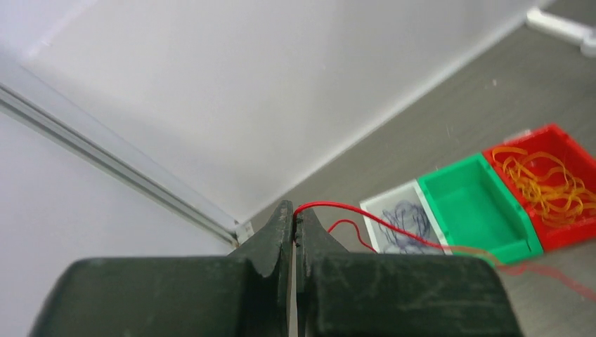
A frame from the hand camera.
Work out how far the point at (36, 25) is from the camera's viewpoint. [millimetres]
482mm.
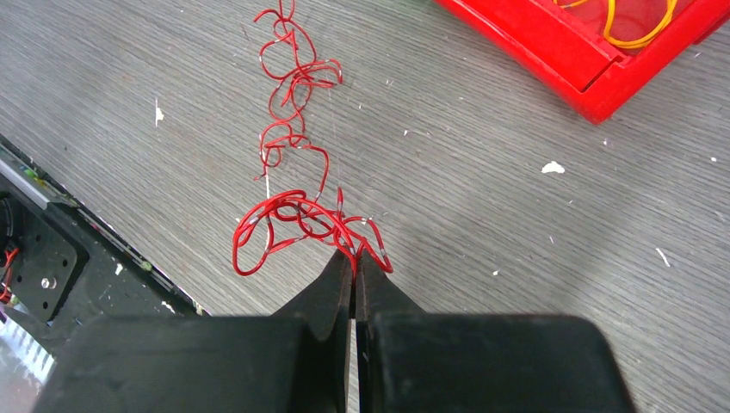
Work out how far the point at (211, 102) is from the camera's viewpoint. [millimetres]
273mm.
